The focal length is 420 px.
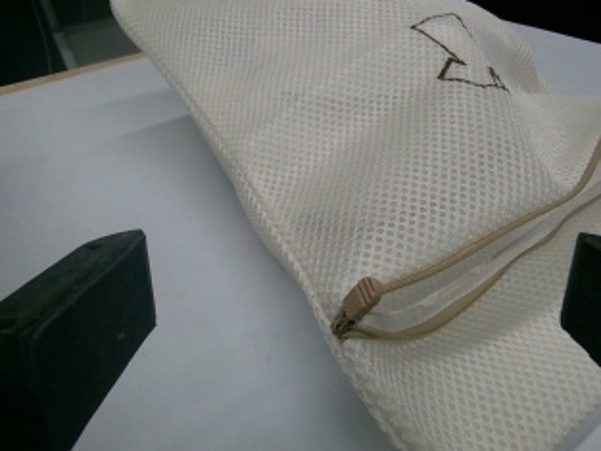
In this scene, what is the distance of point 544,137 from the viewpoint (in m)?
0.283

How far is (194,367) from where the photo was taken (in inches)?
7.23

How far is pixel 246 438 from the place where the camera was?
0.161 metres

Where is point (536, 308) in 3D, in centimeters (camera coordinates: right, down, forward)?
(11.2, 3.9, 19.2)

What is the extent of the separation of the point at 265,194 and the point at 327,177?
0.032 meters

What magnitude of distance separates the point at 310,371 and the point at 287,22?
198 mm

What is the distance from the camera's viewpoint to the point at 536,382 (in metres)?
0.169

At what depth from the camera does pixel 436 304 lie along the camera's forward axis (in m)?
0.196

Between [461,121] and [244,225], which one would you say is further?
[244,225]

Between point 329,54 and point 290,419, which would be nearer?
point 290,419

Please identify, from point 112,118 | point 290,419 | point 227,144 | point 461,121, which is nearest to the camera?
point 290,419

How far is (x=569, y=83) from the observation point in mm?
362

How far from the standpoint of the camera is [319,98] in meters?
0.223

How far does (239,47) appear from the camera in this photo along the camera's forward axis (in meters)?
0.249

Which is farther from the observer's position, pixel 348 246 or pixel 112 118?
pixel 112 118

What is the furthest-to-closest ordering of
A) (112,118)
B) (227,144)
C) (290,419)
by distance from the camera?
(112,118), (227,144), (290,419)

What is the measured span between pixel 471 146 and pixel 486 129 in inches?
0.52

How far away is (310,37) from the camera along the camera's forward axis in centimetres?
24.2

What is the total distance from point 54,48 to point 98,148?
142.5 centimetres

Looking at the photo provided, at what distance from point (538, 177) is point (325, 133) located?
104 millimetres

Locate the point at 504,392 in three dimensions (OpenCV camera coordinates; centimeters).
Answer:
(8.4, 6.9, 16.7)

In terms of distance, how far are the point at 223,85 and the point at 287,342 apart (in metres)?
0.149

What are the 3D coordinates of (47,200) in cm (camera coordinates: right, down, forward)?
(-16.5, -1.6, 27.6)
